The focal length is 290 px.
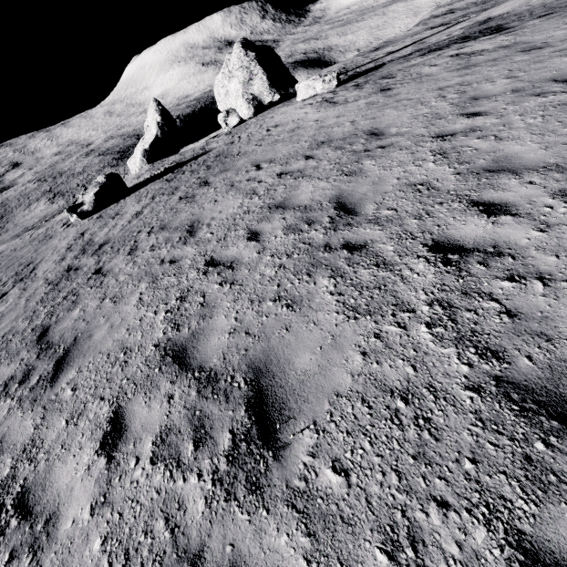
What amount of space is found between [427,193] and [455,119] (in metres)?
3.41

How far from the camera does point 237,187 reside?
9.13m

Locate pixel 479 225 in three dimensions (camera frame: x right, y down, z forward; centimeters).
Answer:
(268, -79, 400)

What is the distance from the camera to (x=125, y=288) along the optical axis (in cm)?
646

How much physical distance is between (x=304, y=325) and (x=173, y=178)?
1315 cm

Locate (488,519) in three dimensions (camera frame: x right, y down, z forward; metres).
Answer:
(1.35, 1.56, 1.93)

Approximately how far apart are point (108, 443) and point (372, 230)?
4675 millimetres

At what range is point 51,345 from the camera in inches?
222

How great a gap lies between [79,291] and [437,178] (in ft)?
27.4

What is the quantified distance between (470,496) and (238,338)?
2.84 metres

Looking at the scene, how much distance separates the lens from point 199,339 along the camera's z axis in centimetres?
425

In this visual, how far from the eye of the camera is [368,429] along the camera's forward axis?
2.58 meters

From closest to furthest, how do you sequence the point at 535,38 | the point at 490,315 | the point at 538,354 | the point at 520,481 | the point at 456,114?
the point at 520,481, the point at 538,354, the point at 490,315, the point at 456,114, the point at 535,38

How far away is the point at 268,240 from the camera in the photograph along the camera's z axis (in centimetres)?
577

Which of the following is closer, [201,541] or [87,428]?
[201,541]

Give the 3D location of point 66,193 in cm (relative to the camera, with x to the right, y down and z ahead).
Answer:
(-5898, -2436, 7912)

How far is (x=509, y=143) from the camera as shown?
5278mm

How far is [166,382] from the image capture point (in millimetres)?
3836

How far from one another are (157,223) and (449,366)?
9.04 meters

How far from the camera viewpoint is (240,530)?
2.35m

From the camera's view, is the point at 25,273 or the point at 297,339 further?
the point at 25,273

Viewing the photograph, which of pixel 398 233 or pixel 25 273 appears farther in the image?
pixel 25 273

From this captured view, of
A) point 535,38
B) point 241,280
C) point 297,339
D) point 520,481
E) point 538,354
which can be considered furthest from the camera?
point 535,38
